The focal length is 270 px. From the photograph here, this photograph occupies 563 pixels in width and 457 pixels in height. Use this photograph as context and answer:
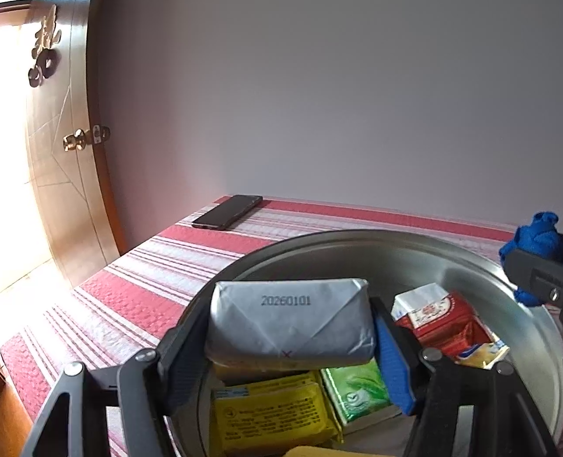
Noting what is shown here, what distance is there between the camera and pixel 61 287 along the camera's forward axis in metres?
1.186

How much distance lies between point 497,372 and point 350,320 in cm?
6.0

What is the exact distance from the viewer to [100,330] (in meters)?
0.225

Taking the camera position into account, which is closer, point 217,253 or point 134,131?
point 217,253

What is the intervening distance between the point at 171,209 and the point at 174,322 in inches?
22.09

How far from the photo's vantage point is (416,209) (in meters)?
0.473

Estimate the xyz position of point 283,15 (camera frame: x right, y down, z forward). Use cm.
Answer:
(0.1, -42.6, 41.0)

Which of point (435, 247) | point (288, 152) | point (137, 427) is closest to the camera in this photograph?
point (137, 427)

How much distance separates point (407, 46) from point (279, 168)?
360mm

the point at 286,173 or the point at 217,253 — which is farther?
the point at 286,173

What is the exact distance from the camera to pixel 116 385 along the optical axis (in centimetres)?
6.3

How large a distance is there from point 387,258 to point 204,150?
0.514 m

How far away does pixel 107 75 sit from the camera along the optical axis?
2.105 ft

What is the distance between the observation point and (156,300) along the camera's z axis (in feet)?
0.903

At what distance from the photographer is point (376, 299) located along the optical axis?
0.106 meters

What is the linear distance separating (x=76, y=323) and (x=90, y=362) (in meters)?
0.076

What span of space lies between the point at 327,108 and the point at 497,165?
0.344 meters

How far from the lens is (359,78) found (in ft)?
1.370

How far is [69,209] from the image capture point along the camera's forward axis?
0.766 m

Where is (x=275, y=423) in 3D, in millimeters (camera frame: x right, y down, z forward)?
(-4, 112, 125)

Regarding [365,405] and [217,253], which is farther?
[217,253]

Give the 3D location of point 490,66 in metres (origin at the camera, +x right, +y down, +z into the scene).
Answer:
(0.367, -0.292, 0.298)

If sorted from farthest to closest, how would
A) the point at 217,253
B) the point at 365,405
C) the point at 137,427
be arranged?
1. the point at 217,253
2. the point at 365,405
3. the point at 137,427
